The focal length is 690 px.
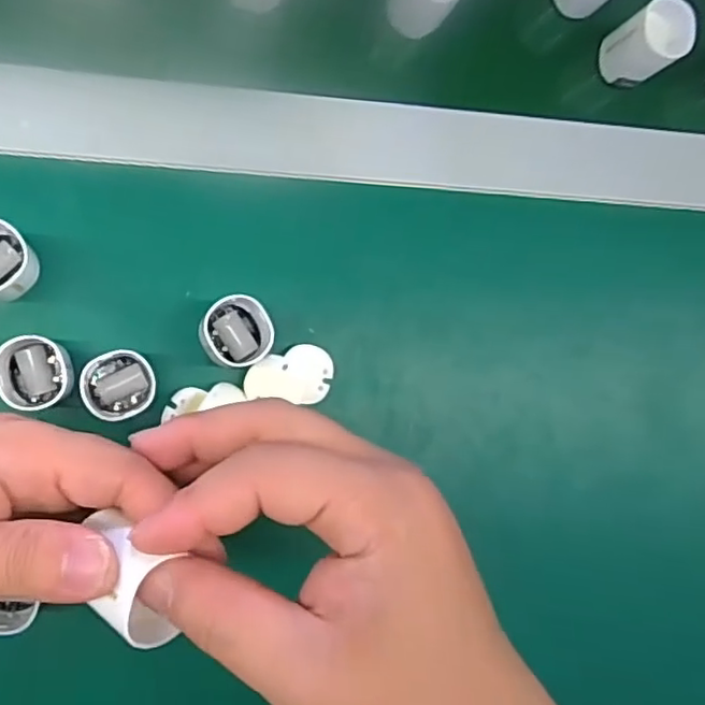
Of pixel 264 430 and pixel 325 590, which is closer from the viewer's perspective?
pixel 325 590

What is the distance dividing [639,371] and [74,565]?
0.316 meters

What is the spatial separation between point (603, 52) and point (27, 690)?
437 millimetres

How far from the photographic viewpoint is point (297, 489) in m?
0.184

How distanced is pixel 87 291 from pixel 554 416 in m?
0.244

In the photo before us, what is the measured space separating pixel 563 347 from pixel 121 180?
0.245 metres

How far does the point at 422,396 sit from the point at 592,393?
0.098 metres

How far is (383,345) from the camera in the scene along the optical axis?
1.159 feet

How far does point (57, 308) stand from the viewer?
12.01 inches

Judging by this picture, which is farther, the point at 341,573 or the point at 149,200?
the point at 149,200

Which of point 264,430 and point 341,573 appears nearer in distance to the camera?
point 341,573

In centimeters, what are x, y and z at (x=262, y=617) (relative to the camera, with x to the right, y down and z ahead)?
(-2.5, 7.2, 18.2)

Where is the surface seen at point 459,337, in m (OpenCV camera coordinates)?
(0.054, -0.007, 0.372)

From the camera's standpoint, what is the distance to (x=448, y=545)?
0.629ft

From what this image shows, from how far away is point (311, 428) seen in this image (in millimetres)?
214

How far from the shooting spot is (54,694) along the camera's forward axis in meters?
0.304

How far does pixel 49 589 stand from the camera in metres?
0.183

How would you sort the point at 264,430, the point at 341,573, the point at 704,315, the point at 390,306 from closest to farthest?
the point at 341,573
the point at 264,430
the point at 390,306
the point at 704,315

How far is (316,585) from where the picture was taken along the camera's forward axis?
18.9 centimetres

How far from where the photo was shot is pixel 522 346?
1.247 ft

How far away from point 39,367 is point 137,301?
58 millimetres

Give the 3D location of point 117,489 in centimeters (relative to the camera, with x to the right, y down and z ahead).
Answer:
(-7.2, 4.2, 20.2)

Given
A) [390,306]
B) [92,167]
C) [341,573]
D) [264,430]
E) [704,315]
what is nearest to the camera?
[341,573]
